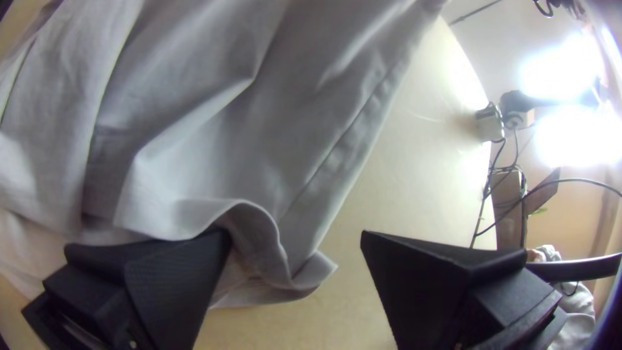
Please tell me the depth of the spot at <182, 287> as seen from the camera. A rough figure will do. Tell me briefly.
Relative to the camera, the spot at <182, 287> sits at a depth of 6 centimetres.
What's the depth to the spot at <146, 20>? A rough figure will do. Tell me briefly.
The spot at <146, 20> lies at roughly 10 centimetres from the camera.
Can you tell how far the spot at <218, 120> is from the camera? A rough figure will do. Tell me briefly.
Looking through the camera, the spot at <218, 120> is about 11 centimetres away.
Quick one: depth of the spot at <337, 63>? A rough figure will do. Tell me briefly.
The camera is separated from the spot at <337, 63> by 14 centimetres.
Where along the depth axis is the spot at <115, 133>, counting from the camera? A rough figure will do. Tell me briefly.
The camera sees the spot at <115, 133> at a depth of 10 centimetres.
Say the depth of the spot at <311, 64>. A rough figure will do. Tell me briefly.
In this image, the depth of the spot at <311, 64> is roughly 13 centimetres.
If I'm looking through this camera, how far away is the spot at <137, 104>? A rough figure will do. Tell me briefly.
From where the picture was taken, the spot at <137, 104> is about 10 centimetres away.
